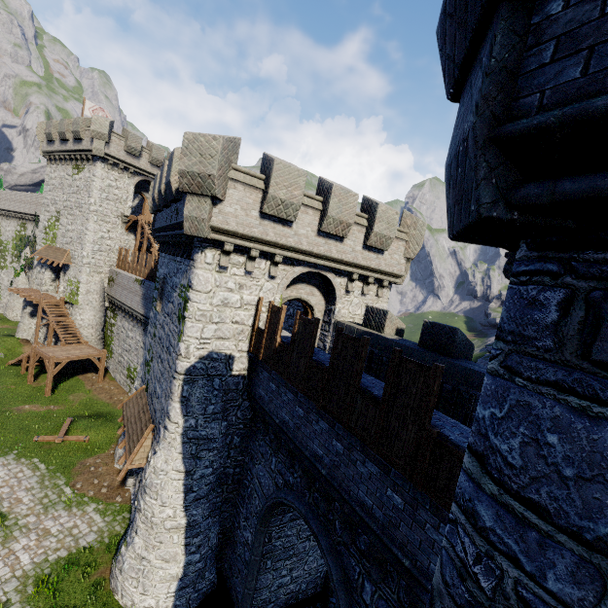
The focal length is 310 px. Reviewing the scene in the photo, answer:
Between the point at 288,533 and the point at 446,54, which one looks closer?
the point at 446,54

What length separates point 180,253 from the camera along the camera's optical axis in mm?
12485

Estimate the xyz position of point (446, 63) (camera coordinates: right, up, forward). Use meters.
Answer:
(1.34, 2.27, 2.95)

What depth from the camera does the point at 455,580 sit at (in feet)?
7.95

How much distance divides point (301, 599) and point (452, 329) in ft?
42.6

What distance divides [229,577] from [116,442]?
12.4m

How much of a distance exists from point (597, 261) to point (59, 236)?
40.1 metres

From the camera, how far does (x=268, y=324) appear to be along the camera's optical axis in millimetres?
11264

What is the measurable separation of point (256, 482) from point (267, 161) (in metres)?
12.0

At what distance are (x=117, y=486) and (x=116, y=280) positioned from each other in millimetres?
19172

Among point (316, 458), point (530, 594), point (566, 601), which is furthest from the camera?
point (316, 458)

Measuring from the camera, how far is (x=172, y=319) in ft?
42.7

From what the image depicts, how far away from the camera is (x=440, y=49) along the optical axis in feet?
10.0

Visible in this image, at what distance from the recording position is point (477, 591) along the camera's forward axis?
7.41ft

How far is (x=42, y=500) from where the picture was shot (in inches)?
604

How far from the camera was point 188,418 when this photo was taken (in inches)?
453

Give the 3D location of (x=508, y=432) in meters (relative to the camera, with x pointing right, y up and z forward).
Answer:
(1.46, -0.92, 2.22)

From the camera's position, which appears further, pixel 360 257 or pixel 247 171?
pixel 360 257

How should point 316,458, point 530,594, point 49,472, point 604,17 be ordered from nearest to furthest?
point 604,17 → point 530,594 → point 316,458 → point 49,472

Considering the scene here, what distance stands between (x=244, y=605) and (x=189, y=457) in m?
5.70

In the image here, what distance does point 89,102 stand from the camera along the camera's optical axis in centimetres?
3376

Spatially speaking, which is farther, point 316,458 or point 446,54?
point 316,458

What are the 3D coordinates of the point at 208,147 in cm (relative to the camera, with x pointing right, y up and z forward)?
(-296, 485, 968)
